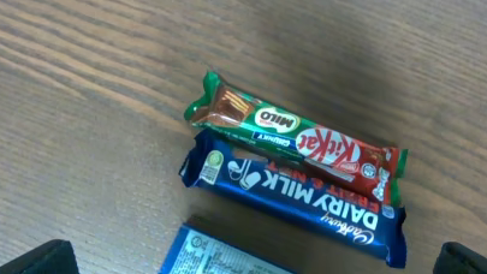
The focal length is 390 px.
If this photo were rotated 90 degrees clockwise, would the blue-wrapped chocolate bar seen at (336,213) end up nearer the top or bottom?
bottom
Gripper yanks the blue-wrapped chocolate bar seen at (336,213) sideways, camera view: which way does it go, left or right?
left
